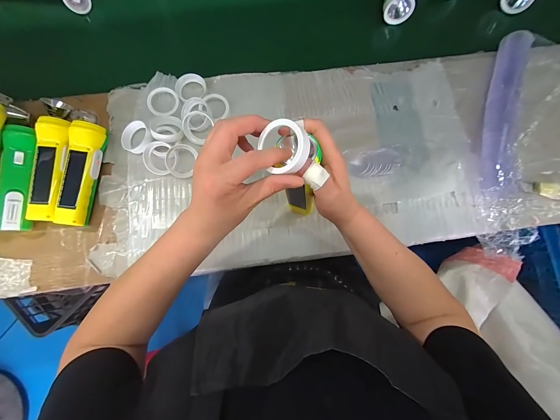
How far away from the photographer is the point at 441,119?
0.44 m

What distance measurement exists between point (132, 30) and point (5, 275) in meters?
0.54

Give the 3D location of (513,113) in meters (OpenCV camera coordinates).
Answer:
(0.388, -0.160, 0.406)

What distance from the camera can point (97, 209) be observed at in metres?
0.41

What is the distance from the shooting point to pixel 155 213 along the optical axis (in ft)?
1.33

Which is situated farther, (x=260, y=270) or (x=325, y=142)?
(x=260, y=270)

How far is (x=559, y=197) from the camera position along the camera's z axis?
1.343 ft

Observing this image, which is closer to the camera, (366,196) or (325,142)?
(325,142)

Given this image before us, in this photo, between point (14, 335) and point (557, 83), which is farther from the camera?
point (14, 335)

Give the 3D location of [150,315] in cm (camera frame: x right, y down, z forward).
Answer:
(-15.2, 12.4, 28.7)

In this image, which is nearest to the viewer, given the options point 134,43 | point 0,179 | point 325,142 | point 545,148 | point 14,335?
point 325,142

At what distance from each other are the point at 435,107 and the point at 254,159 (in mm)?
403

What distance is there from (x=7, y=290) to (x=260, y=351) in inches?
17.72

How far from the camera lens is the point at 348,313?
9.40 inches

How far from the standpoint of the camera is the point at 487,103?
0.44 meters

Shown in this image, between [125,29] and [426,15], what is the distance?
26.19 inches

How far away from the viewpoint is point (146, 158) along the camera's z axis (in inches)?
15.83

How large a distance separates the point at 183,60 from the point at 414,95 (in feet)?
1.73

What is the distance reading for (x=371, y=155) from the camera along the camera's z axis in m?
0.42

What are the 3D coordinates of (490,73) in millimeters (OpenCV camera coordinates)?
(389, -252, 453)

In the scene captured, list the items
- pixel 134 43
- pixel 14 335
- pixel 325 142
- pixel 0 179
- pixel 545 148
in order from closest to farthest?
pixel 325 142 < pixel 0 179 < pixel 545 148 < pixel 134 43 < pixel 14 335

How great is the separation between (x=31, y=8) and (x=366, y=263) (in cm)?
82.7

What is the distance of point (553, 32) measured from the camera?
1.943 feet
